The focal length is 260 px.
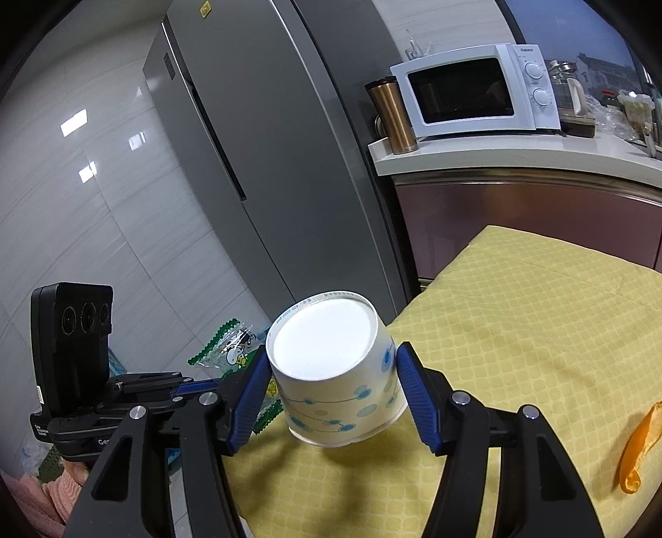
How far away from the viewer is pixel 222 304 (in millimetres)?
1312

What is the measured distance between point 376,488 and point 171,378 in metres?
0.17

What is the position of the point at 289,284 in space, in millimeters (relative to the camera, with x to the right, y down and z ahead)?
(-180, -5, 1050)

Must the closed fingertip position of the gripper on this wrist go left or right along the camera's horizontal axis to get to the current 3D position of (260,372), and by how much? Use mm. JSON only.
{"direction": "left", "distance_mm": 31}

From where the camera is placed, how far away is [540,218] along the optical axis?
1.308ft

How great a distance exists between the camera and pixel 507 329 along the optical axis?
187mm

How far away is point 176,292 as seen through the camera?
1.11 metres

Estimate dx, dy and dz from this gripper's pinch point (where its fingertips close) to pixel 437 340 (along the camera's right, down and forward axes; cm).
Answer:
(9.5, 1.4, 8.6)

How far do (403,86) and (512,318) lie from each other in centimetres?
69.1

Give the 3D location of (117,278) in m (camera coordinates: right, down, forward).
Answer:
(-1.009, -0.033, 0.873)

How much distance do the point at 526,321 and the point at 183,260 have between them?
1.33m

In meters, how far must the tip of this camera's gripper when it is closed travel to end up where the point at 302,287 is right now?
0.88

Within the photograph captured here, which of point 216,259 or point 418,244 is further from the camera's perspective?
point 216,259

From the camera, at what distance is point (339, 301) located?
0.12m

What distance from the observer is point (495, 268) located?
253 mm

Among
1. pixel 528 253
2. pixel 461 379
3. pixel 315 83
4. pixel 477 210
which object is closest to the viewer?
pixel 461 379

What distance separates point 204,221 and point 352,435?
1.32 metres

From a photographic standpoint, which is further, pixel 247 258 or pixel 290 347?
pixel 247 258

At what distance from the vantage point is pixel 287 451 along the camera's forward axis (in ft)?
0.58

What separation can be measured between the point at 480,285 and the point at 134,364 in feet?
4.67

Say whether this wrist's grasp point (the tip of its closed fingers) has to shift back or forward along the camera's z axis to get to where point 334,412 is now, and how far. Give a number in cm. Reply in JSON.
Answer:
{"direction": "back", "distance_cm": 2.8}

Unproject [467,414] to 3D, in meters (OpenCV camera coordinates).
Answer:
(0.042, 0.040, 0.064)

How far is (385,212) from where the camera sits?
650mm

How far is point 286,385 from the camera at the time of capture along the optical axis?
0.331 ft

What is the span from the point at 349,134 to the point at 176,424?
0.61 m

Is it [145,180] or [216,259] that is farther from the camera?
[216,259]

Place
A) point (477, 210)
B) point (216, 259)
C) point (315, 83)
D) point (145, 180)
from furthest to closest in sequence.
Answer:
point (216, 259), point (145, 180), point (477, 210), point (315, 83)
